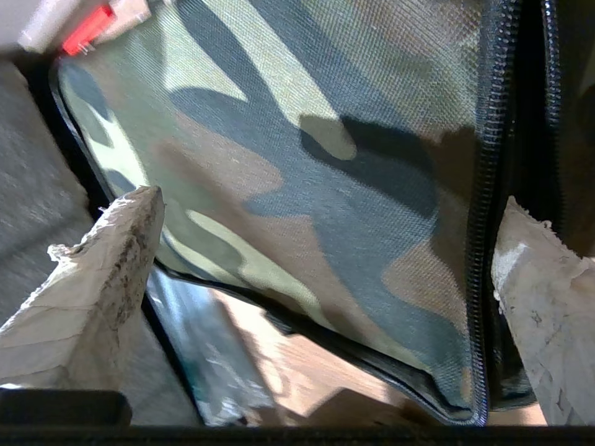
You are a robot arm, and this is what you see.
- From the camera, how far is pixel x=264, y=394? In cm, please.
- 73.3 centimeters
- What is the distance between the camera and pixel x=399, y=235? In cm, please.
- 14.4 centimeters
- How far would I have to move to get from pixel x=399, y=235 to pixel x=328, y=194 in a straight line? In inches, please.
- 1.4 inches
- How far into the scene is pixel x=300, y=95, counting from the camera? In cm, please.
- 15.4 centimeters
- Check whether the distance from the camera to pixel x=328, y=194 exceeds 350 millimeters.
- no
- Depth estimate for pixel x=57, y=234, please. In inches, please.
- 24.2 inches
